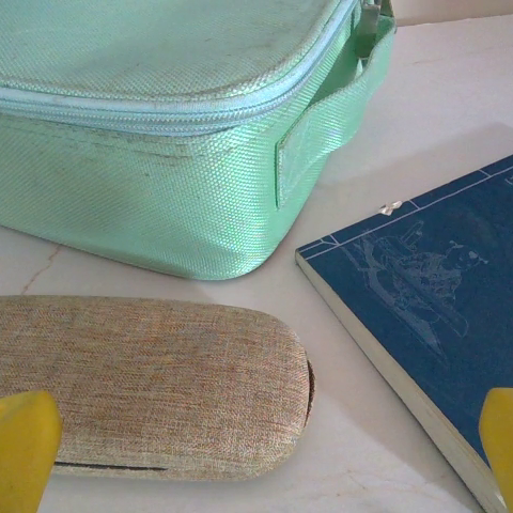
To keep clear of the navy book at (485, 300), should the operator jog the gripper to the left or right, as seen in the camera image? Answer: left
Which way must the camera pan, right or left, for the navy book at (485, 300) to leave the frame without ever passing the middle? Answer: left
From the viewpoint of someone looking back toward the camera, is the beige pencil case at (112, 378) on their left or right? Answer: right
